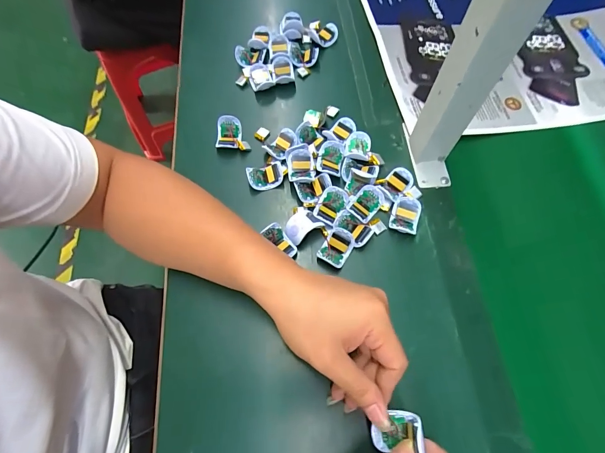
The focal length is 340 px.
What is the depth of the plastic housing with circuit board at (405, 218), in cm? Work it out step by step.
Opposite edges: (409, 197), (401, 233)
Real span ~ 4.2 cm
Span in the image = sqrt((409 - 401)**2 + (233 - 197)**2) = 37 px
Distance from the camera = focal length * real span / span in the image = 340 * 4.2 / 37 = 38.6 cm
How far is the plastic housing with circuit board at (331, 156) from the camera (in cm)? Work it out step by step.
Opposite edges: (334, 140), (327, 173)
Real span ~ 4.1 cm
Span in the image = sqrt((334 - 327)**2 + (173 - 140)**2) = 34 px
Distance from the camera = focal length * real span / span in the image = 340 * 4.1 / 34 = 41.0 cm
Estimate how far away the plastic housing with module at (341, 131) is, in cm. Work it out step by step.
Opposite edges: (328, 139), (353, 121)
Real span ~ 4.0 cm
Span in the image = sqrt((353 - 328)**2 + (139 - 121)**2) = 31 px
Distance from the camera = focal length * real span / span in the image = 340 * 4.0 / 31 = 43.9 cm
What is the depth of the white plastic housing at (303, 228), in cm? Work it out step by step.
Opposite edges: (312, 213), (289, 239)
Real span ~ 3.8 cm
Span in the image = sqrt((312 - 289)**2 + (239 - 213)**2) = 35 px
Distance from the camera = focal length * real span / span in the image = 340 * 3.8 / 35 = 36.9 cm
